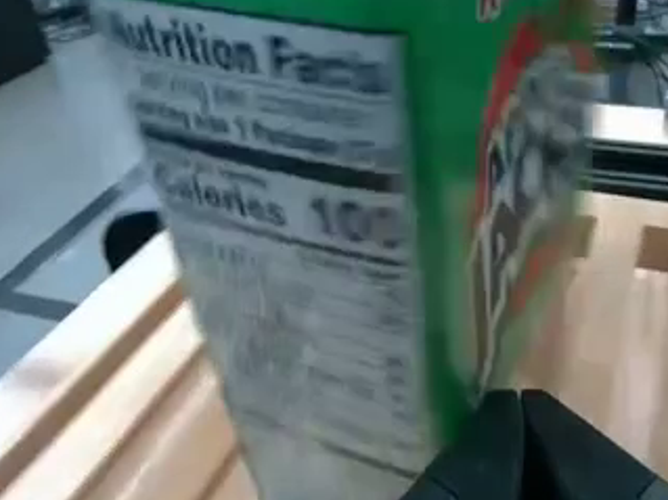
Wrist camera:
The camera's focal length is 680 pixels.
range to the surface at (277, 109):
3.4 in
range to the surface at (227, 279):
4.2 in
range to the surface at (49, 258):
83.1 in
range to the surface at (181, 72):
3.6 in
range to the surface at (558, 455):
2.9 in
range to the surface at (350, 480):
4.6 in
